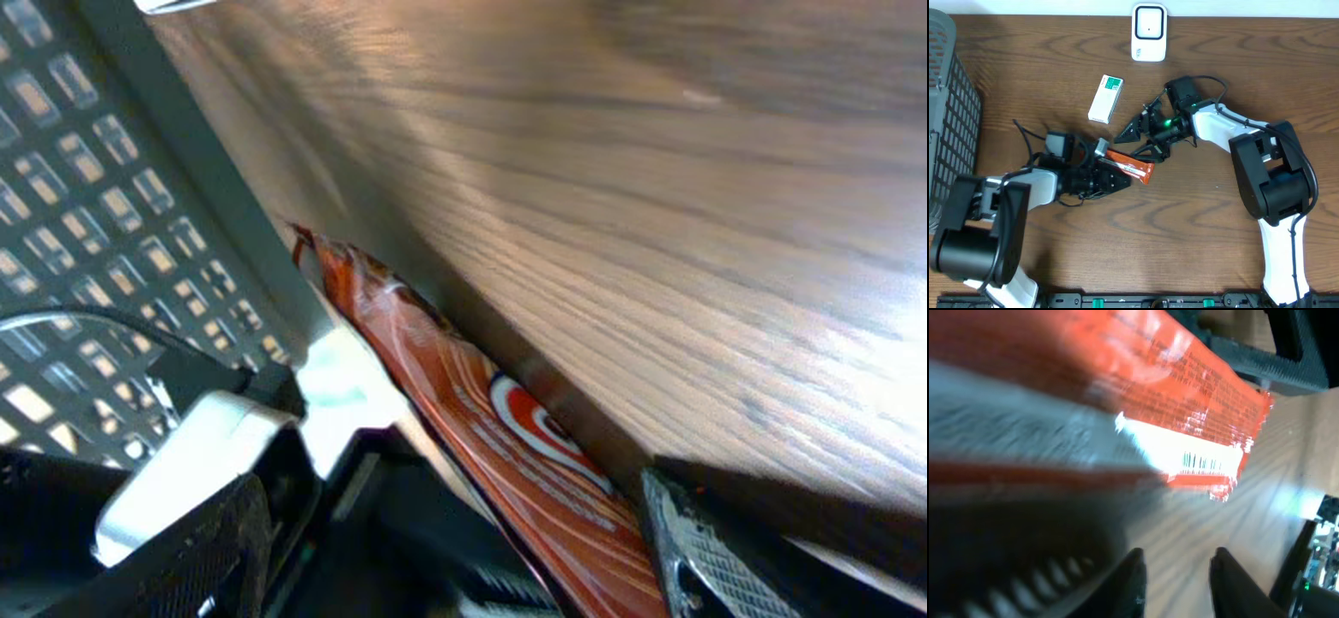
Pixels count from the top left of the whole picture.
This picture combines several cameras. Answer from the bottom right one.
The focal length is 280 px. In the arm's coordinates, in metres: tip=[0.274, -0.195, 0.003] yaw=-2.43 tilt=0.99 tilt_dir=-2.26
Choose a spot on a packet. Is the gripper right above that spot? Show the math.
Packet: pixel (1191, 404)
Where the gripper would land: (1136, 546)
Error right in the picture ≈ 0.022 m
Error up in the picture ≈ 0.051 m
Picture right, in the arm's axes = (cos(yaw), sin(yaw)) = (cos(-2.43), sin(-2.43)) = (-0.757, -0.653)
Picture up, in the arm's axes = (-sin(yaw), cos(yaw)) = (0.653, -0.757)
Move = error right × picture right + error up × picture up = 0.022 × (-0.757, -0.653) + 0.051 × (0.653, -0.757) = (0.017, -0.053) m
Goal = tip + move = (0.274, -0.195) + (0.017, -0.053) = (0.291, -0.248) m
Distance to move = √(0.017² + (-0.053)²) = 0.056 m
Lined up (within 0.02 m)? 0.056 ≥ 0.02, so no
